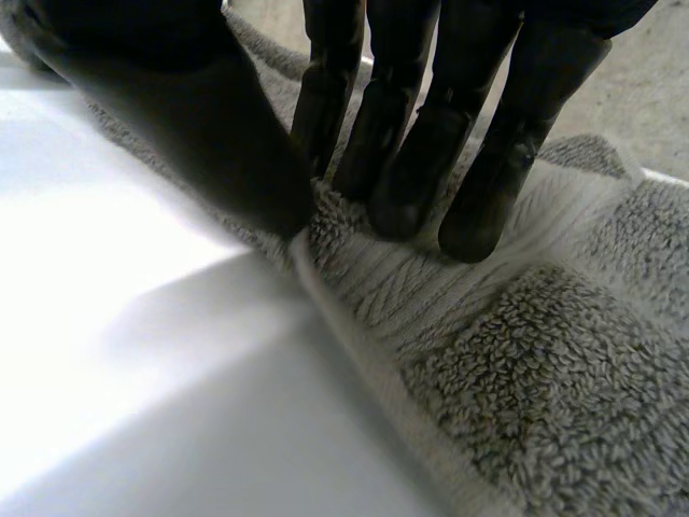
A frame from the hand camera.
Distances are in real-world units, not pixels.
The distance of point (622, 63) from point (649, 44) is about 2.8 cm.
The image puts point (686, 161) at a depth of 48.6 cm.
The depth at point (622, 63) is 49.4 cm.
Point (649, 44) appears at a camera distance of 47.6 cm.
